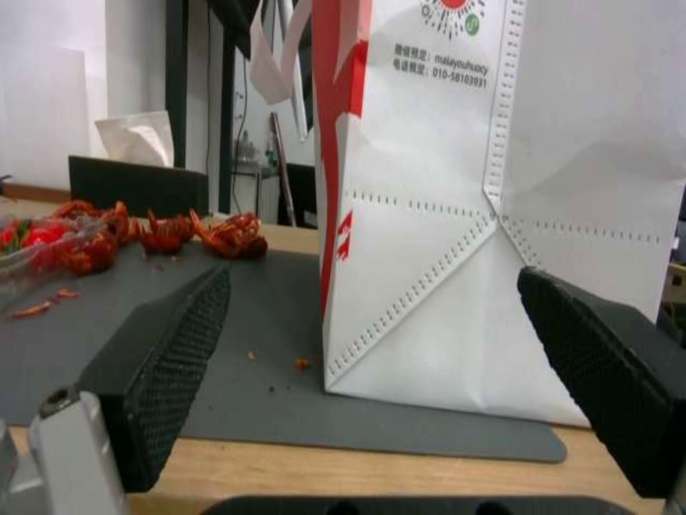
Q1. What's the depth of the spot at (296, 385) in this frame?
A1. ~23.3cm.

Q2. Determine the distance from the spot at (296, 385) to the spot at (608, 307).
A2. ~18.4cm.

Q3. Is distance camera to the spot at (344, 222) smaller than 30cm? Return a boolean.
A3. True

